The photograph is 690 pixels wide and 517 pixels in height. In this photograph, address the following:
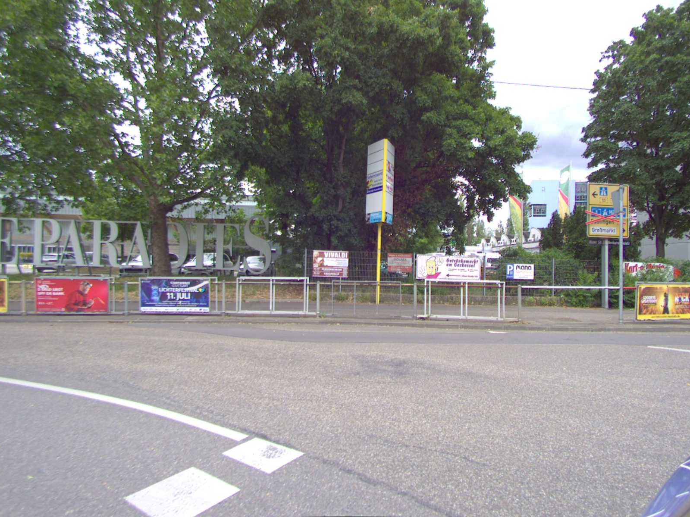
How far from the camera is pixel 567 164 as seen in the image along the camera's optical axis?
27055 mm

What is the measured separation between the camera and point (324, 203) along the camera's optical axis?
49.8 ft

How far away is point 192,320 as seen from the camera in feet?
36.2

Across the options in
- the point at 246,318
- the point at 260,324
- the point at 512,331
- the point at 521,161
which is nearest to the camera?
the point at 512,331

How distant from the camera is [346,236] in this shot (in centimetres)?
1540

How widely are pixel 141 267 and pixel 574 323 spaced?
679 inches

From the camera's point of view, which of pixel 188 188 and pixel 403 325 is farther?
pixel 188 188

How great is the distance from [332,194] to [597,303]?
1009 centimetres

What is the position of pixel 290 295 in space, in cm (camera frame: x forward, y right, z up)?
(1451, -184, -120)

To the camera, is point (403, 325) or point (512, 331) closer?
point (512, 331)

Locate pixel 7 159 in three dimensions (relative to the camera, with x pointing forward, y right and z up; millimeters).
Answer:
(21237, -16635, 4710)

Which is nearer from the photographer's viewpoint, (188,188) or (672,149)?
(672,149)

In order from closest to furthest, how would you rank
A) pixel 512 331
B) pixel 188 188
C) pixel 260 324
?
pixel 512 331 → pixel 260 324 → pixel 188 188

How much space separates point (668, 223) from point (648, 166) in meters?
3.95

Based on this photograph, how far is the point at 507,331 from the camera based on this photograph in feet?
31.4

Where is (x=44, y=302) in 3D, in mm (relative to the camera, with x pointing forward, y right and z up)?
(11357, -7894, -1120)

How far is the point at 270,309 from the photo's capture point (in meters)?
11.6

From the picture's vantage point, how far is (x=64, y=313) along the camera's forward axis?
37.4 feet

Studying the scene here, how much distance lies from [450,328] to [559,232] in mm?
9861

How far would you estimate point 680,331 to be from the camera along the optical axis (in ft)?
32.6

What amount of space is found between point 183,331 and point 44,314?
5106mm

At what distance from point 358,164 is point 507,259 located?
668 centimetres

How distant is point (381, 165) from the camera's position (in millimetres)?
13445
